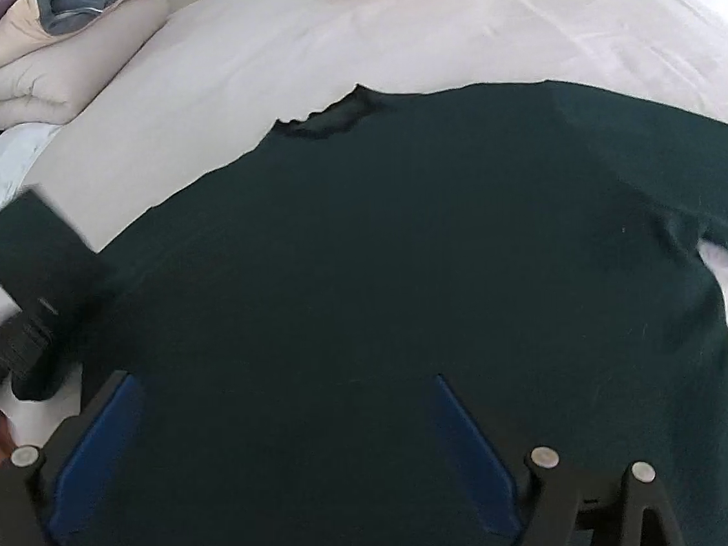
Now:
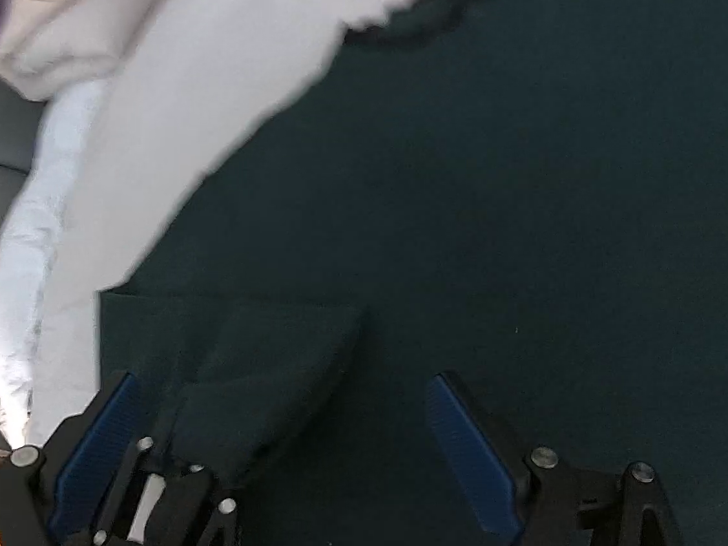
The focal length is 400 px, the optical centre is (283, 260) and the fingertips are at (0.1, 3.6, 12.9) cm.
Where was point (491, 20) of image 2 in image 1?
[377, 125]
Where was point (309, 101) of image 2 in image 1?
[241, 163]
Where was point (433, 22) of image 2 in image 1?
[336, 124]
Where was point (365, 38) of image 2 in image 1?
[287, 127]
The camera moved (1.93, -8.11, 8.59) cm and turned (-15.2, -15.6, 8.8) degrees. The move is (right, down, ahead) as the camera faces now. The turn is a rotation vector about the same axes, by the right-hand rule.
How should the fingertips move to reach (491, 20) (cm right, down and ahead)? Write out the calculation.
Same point in image 1: (377, 125)
Lens distortion: too large to triangulate
Depth ≈ 15.4 cm
Right of the camera ≈ 10.5 cm
Down from the camera ≈ -12.1 cm
From the fingertips = (right, down, depth) - fingertips = (10.5, -12.1, 15.4) - (0.1, 3.6, 12.9) = (10.4, -15.7, 2.5) cm
Between the fingers? no
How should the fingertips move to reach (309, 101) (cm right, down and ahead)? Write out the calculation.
Same point in image 1: (241, 163)
Lens distortion: too large to triangulate
Depth ≈ 24.4 cm
Right of the camera ≈ 1.7 cm
Down from the camera ≈ -10.3 cm
From the fingertips = (right, down, depth) - fingertips = (1.7, -10.3, 24.4) - (0.1, 3.6, 12.9) = (1.6, -13.9, 11.5) cm
Between the fingers? no
